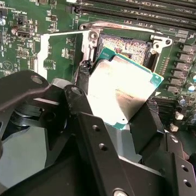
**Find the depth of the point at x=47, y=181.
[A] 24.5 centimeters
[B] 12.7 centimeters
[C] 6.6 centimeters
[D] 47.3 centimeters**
C

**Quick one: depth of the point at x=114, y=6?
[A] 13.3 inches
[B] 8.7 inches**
B

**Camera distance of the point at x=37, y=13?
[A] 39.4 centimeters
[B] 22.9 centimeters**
B

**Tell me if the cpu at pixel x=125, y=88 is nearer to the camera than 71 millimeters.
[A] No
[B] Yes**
A

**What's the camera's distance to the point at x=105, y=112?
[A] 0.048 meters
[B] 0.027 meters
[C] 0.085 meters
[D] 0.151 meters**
D

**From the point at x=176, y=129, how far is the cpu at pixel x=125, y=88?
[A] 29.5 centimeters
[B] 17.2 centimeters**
B

